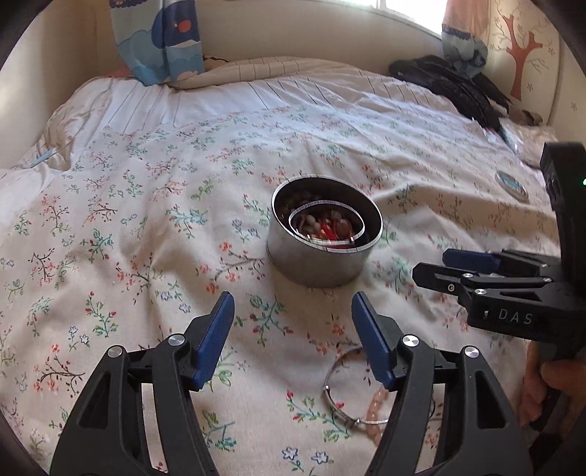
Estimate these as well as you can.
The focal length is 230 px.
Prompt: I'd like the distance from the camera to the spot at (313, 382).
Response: Approx. 0.131 meters

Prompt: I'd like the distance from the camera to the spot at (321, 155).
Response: Approx. 0.299 meters

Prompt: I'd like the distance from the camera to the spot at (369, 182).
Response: Approx. 0.276 meters

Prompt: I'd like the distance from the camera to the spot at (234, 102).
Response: Approx. 0.520 meters

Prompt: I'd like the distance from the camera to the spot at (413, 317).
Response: Approx. 0.158 meters

